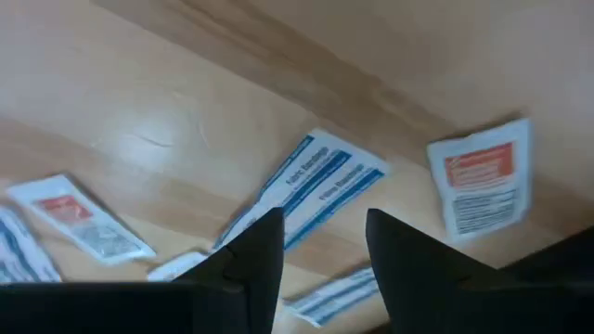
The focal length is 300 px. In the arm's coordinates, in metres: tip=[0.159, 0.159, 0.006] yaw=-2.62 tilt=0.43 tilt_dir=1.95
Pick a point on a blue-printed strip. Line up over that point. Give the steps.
Blue-printed strip: at (374, 175)
Spot straight below the gripper: (325, 195)
Offset right in the picture ≈ 0.016 m
Offset up in the picture ≈ 0.012 m
Picture right, in the arm's axes = (cos(yaw), sin(yaw)) = (cos(-2.62), sin(-2.62)) = (-0.867, -0.498)
Picture up, in the arm's axes = (-sin(yaw), cos(yaw)) = (0.498, -0.867)
Move = offset right × picture right + offset up × picture up = 0.016 × (-0.867, -0.498) + 0.012 × (0.498, -0.867) = (-0.008, -0.018) m
New position = tip + move = (0.159, 0.159) + (-0.008, -0.018) = (0.151, 0.141) m
Length of the move = √((-0.008)² + (-0.018)²) = 0.01970 m
Lined up before moving (within 0.02 m)? 0.01970 < 0.02, so yes
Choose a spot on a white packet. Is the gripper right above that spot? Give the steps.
White packet: at (50, 196)
Spot straight below the gripper: (325, 195)
Offset right in the picture ≈ -0.115 m
Offset up in the picture ≈ -0.008 m
Picture right, in the arm's axes = (cos(yaw), sin(yaw)) = (cos(-2.62), sin(-2.62)) = (-0.867, -0.498)
Picture up, in the arm's axes = (-sin(yaw), cos(yaw)) = (0.498, -0.867)
Move = offset right × picture right + offset up × picture up = -0.115 × (-0.867, -0.498) + (-0.008) × (0.498, -0.867) = (0.096, 0.064) m
New position = tip + move = (0.159, 0.159) + (0.096, 0.064) = (0.255, 0.223) m
Length of the move = √(0.096² + 0.064²) = 0.115 m
Lined up (within 0.02 m)? 0.115 ≥ 0.02, so no
